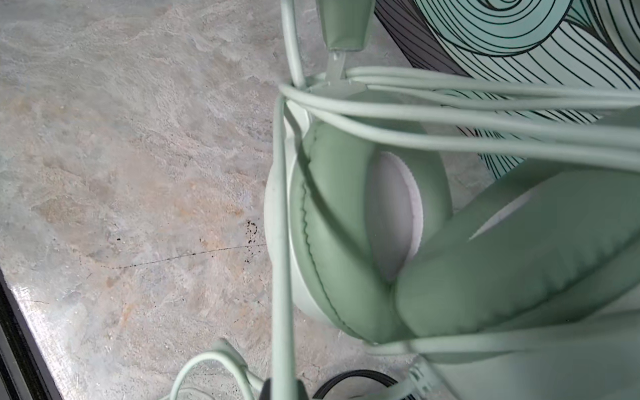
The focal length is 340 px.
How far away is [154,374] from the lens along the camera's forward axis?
0.387 metres

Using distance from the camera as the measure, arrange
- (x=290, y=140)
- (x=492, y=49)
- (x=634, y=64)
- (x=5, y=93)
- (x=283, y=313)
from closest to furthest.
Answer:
(x=283, y=313) → (x=290, y=140) → (x=5, y=93) → (x=634, y=64) → (x=492, y=49)

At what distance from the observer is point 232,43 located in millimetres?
560

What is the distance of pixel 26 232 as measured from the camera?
0.383m

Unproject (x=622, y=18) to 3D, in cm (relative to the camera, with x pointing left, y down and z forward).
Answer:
(-35.9, -20.5, 45.5)

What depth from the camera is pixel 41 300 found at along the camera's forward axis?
1.212 ft

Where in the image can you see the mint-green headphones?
[359, 230]

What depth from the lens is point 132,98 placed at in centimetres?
47.7

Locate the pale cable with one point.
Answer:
(516,121)

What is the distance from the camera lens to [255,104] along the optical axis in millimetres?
540

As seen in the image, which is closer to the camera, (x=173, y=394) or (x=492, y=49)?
(x=173, y=394)

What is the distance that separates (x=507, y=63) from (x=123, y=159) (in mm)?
598

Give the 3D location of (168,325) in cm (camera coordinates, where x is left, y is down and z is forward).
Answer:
(19.2, 14.9, 40.7)

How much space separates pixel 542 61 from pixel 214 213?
517 mm

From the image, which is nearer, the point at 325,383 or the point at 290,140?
the point at 290,140

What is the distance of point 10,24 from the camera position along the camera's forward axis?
44.8cm

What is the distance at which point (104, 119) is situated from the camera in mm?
454

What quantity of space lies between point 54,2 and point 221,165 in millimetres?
354

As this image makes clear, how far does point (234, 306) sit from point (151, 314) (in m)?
0.106
